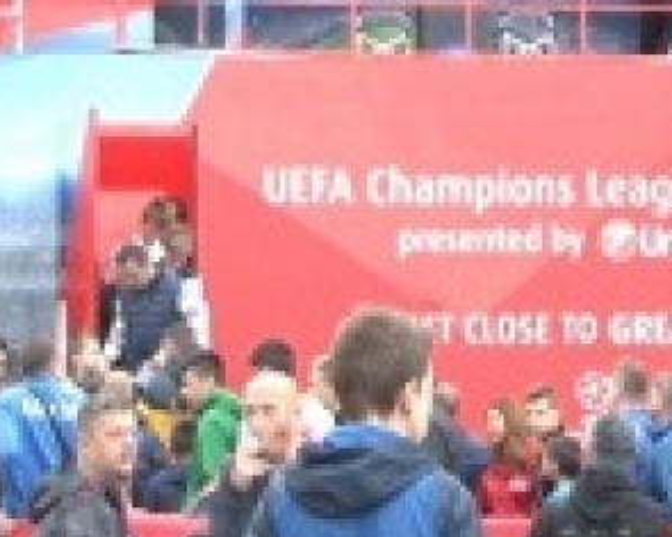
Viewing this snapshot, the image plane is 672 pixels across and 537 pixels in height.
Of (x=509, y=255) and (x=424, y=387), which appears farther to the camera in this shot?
(x=509, y=255)

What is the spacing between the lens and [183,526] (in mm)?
13924

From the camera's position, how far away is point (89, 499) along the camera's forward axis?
995 cm

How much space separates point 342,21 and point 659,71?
308 cm

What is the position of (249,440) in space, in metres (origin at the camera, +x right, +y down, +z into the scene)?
(-0.25, 0.50, 9.87)

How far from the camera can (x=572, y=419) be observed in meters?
17.3

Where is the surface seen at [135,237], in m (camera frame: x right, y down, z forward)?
(-1.03, -0.16, 17.64)

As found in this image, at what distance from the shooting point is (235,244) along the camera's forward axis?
57.1 feet

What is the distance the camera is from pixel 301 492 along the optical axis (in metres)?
7.33

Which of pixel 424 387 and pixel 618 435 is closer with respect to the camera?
pixel 424 387

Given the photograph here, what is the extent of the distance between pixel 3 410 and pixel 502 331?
360cm

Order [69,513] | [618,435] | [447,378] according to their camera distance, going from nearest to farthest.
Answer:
1. [69,513]
2. [618,435]
3. [447,378]

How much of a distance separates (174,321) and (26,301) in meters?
0.89

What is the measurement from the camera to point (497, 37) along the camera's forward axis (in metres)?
20.4

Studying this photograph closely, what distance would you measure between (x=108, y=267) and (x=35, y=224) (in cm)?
46

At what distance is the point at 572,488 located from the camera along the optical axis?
469 inches

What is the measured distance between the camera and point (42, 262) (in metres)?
17.5

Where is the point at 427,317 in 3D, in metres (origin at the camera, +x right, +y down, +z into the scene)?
(0.46, 0.25, 17.41)

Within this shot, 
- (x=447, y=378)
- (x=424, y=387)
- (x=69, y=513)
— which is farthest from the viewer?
(x=447, y=378)

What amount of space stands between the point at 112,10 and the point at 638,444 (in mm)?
5956

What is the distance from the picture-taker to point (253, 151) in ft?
57.5

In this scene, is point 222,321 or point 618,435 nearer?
point 618,435

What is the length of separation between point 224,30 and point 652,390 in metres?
4.99
